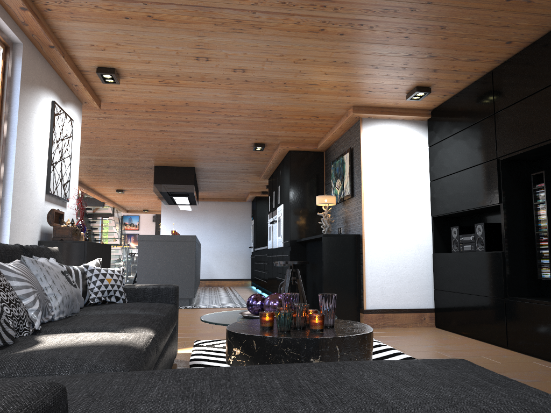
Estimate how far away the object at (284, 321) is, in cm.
228.7
